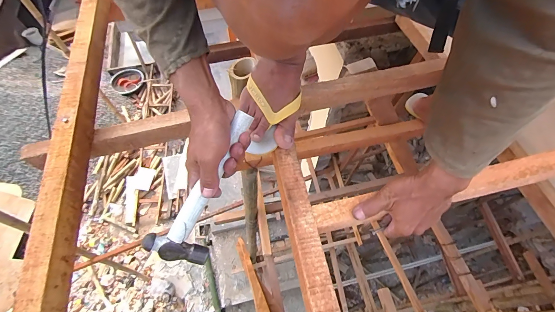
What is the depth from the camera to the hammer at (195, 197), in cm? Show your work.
Edge pixels: (250, 115), (149, 251)
Real size across the view ≈ 23.0 cm
Apparent size = sqrt((250 - 149)^2 + (251 - 115)^2) = 169 px
Focal length ≈ 270 px
Distance from the camera = focal length * real size / apparent size = 270 * 23.0 / 169 = 36.7 cm
